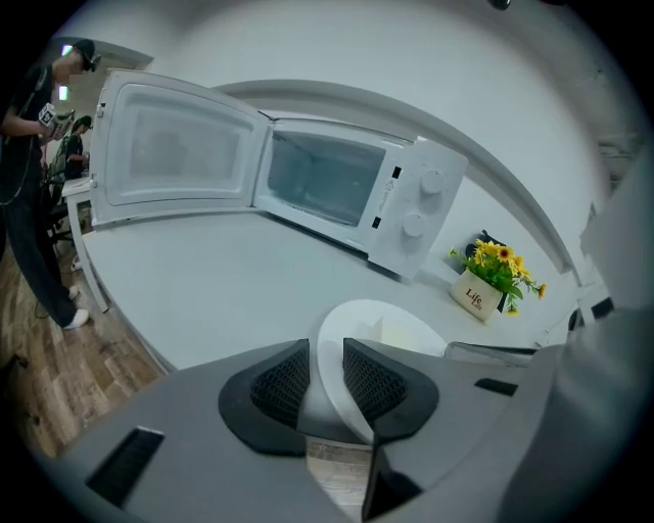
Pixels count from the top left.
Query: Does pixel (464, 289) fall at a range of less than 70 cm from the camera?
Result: Yes.
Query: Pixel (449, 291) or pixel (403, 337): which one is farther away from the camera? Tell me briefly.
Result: Pixel (449, 291) sits farther back.
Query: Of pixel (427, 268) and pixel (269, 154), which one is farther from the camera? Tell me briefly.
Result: Pixel (427, 268) is further away.
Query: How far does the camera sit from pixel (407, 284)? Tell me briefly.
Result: Approximately 30.3 cm.
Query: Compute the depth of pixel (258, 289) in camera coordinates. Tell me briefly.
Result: The camera is 16.1 cm from pixel (258, 289).
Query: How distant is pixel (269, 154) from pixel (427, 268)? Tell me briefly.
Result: roughly 61.1 cm
